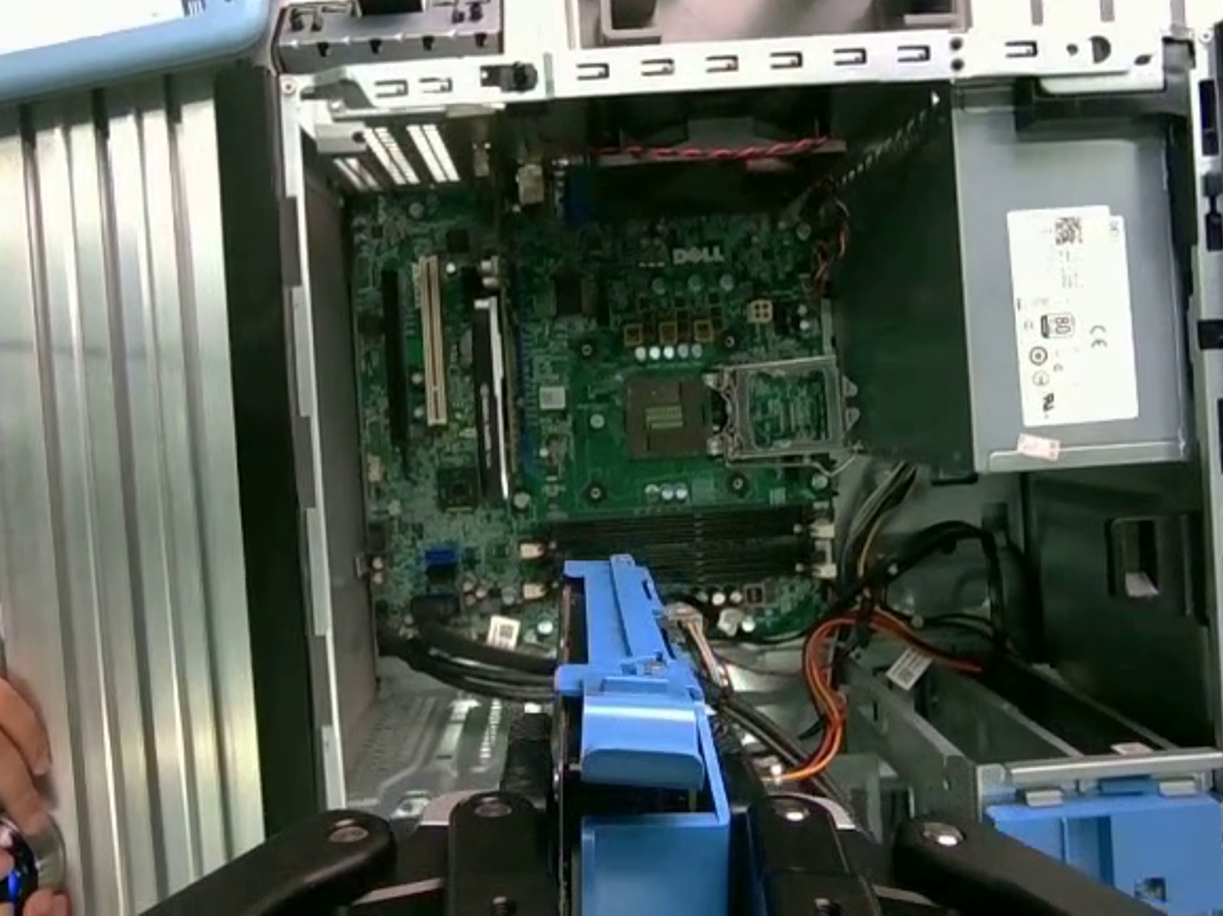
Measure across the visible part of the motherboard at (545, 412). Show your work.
Actual size ≈ 24.5 cm
Endpoints: (362, 423), (841, 396)
Size in pixels = sqrt((841 - 362)^2 + (423 - 396)^2) = 480 px
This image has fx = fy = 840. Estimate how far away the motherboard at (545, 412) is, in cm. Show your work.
Depth = focal length * actual size / size in pixels = 840 * 24.5 / 480 = 42.9 cm
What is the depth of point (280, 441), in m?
0.281
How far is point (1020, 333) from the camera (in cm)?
30.0
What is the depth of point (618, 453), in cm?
43.9
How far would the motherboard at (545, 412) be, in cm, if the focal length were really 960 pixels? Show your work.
Depth = focal length * actual size / size in pixels = 960 * 24.5 / 480 = 49.0 cm
